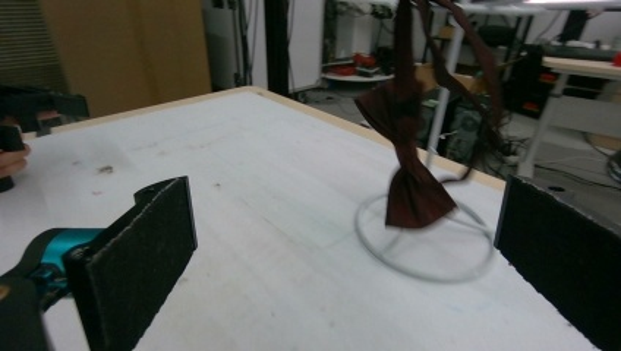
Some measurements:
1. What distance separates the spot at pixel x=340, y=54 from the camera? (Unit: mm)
3208
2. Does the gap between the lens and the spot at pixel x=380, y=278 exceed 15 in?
no
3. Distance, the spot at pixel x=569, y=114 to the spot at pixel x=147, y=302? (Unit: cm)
189.6
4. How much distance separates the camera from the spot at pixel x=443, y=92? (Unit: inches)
10.2
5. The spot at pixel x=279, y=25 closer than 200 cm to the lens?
yes
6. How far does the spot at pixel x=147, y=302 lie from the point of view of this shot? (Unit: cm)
6.6
